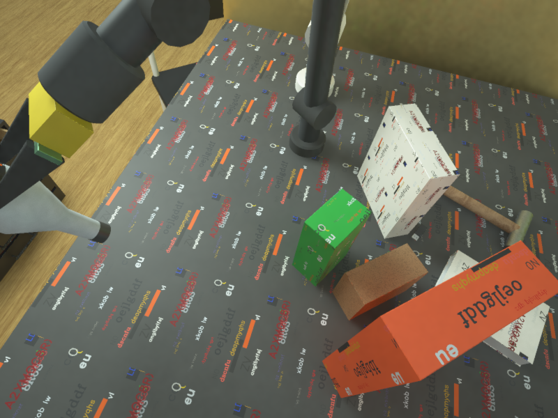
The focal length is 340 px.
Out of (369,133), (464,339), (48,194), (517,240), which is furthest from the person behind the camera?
(369,133)

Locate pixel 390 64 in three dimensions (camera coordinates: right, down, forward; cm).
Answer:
(33.0, -42.9, 101.2)

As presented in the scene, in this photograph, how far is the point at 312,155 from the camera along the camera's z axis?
0.79 m

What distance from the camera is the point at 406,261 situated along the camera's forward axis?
567 mm

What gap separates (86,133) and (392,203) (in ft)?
1.68

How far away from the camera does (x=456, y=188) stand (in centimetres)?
78.4

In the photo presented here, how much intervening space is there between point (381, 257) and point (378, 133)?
24.4 centimetres

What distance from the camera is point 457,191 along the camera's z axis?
2.451 feet

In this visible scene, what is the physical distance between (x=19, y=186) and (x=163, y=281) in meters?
0.31

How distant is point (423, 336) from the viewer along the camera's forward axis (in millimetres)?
312

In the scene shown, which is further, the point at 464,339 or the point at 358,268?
the point at 358,268

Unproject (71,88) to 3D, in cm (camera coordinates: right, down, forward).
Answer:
(-20.1, -11.6, 33.0)

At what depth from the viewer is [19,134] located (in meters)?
0.40

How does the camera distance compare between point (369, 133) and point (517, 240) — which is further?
point (369, 133)

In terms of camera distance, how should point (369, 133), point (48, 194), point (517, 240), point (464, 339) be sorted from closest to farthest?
point (464, 339) → point (48, 194) → point (517, 240) → point (369, 133)

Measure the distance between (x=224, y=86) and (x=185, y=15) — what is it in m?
0.59

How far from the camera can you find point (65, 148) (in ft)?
1.15

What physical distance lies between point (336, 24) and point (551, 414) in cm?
71.6

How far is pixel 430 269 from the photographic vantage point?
67.1 centimetres

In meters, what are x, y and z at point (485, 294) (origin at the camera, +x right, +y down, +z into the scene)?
(0.204, 0.085, 0.338)

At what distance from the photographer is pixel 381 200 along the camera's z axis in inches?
27.03

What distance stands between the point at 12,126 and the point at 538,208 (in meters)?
0.98

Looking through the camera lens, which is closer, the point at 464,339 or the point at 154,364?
the point at 464,339
